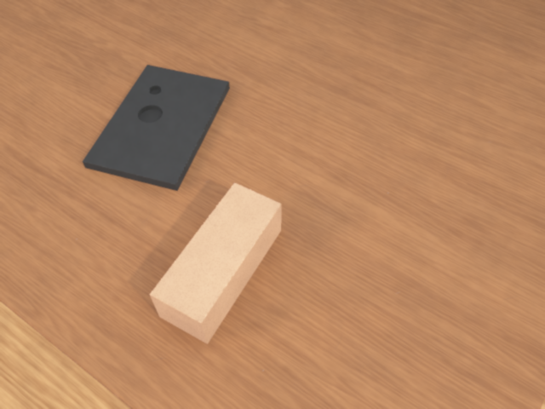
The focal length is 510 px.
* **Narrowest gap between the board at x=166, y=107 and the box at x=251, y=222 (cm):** 8.4
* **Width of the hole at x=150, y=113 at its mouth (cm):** 3.5
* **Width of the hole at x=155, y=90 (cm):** 1.9
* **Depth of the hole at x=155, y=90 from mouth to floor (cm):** 0.8
